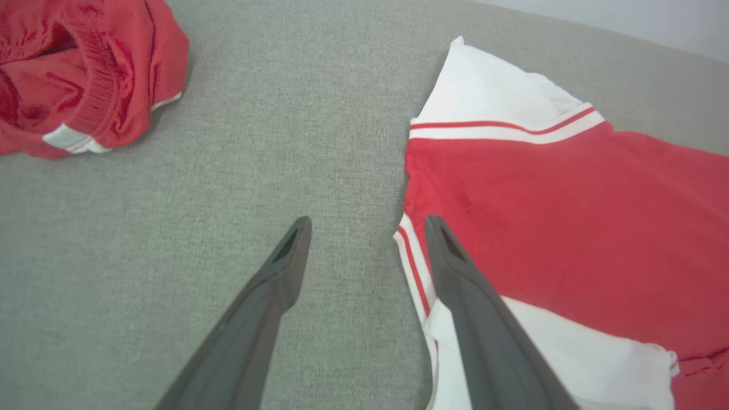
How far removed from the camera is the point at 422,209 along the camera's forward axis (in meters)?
0.174

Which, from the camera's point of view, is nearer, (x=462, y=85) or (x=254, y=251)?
(x=254, y=251)

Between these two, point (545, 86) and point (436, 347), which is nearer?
point (436, 347)

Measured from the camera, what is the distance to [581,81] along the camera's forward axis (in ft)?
0.862

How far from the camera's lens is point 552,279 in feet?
0.571

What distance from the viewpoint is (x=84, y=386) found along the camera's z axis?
13.4 centimetres

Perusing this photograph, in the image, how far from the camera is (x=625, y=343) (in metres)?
0.161

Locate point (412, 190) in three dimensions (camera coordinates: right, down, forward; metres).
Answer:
(0.031, -0.018, 0.179)

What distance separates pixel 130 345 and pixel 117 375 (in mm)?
16

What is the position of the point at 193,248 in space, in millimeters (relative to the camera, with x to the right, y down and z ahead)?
(-101, 18, 159)

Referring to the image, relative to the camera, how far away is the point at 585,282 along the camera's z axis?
0.578 feet

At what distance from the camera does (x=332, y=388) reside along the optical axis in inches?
5.85

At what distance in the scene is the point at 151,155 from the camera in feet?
0.576

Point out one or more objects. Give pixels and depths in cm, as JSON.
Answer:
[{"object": "shirt", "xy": [541, 211], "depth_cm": 18.7}]

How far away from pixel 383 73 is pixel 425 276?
6.65 inches

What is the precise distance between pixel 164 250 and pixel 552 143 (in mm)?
272

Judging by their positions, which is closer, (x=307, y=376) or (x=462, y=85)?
(x=307, y=376)

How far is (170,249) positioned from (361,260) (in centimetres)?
11.2
